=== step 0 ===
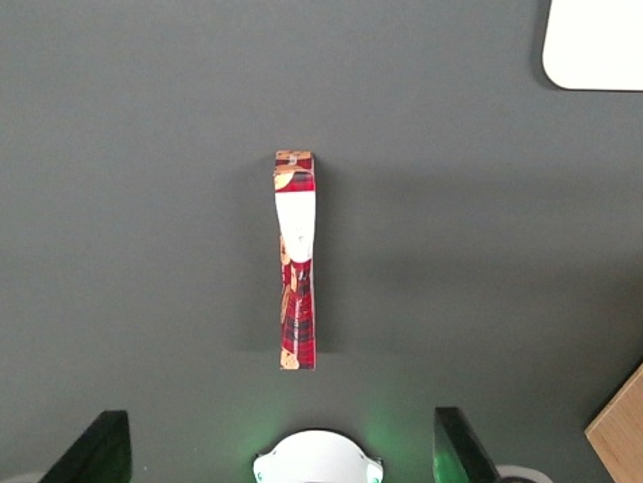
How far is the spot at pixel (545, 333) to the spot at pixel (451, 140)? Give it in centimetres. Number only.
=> 28.3
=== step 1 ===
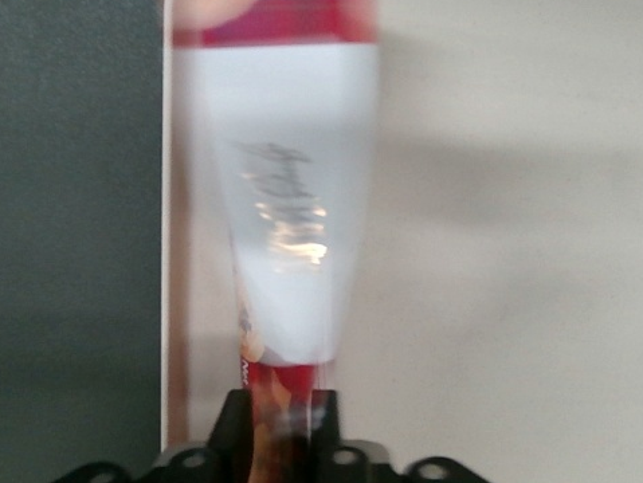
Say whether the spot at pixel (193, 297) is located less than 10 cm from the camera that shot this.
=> No.
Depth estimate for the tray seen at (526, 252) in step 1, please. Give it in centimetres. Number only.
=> 22.6
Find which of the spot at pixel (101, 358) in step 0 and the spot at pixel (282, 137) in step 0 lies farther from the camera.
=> spot at pixel (101, 358) in step 0
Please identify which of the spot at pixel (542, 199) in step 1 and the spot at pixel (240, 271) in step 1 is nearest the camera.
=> spot at pixel (240, 271) in step 1
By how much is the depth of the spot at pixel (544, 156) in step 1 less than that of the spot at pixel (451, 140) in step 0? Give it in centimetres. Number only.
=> 35.4
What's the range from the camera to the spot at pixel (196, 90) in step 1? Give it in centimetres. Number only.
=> 19.5
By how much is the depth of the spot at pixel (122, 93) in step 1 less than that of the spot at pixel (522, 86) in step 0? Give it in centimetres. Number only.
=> 35.3
